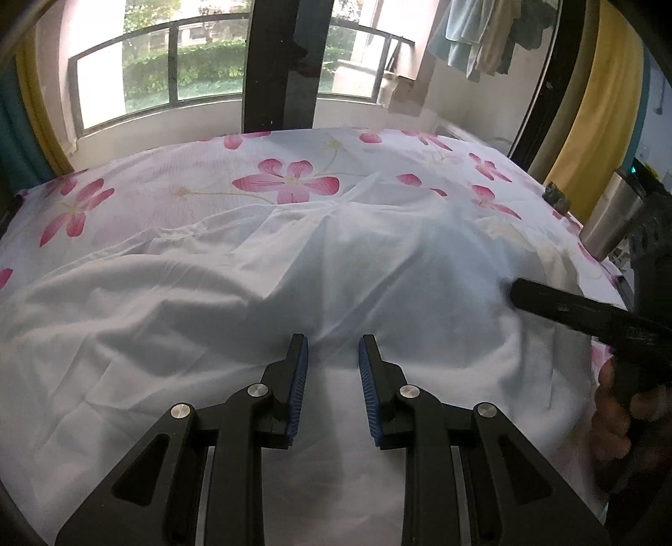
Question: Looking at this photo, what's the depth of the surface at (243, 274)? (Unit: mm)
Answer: I'd estimate 125 mm.

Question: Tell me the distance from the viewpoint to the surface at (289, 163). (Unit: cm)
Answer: The camera is 26.2 cm from the surface at (289, 163).

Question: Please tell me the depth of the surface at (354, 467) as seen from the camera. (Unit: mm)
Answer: It's roughly 91 mm from the lens.

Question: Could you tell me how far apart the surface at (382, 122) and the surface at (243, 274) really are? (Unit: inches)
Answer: About 79.6 in, straight-line.

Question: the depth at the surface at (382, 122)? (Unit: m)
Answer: Roughly 1.717 m.

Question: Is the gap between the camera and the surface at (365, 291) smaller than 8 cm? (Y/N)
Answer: N

